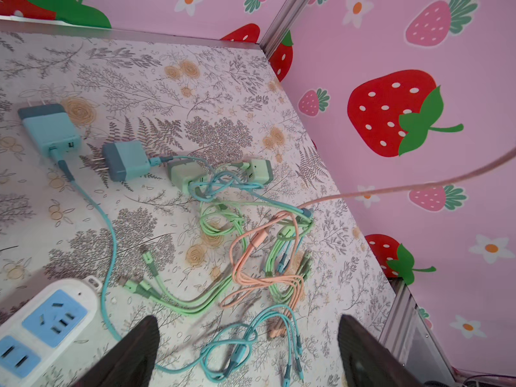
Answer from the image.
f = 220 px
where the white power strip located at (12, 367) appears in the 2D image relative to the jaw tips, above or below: Below.
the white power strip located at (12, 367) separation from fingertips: 223 mm.
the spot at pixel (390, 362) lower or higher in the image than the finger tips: Lower.
